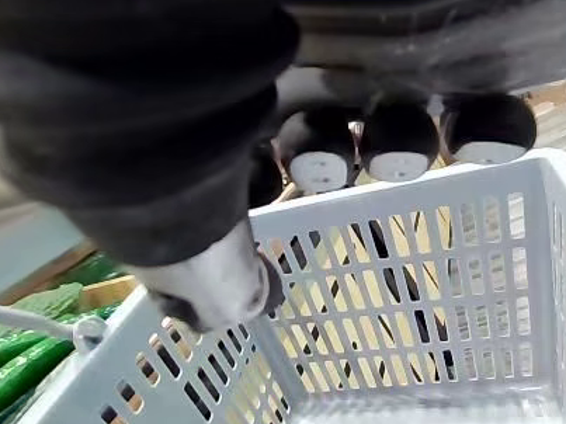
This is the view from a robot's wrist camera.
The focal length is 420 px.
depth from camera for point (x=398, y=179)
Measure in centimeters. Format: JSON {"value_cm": 11.1}
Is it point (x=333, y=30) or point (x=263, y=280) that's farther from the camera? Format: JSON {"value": "point (x=263, y=280)"}
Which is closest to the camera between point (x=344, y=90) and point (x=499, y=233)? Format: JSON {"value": "point (x=344, y=90)"}
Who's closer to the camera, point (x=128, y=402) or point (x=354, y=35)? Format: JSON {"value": "point (x=354, y=35)"}
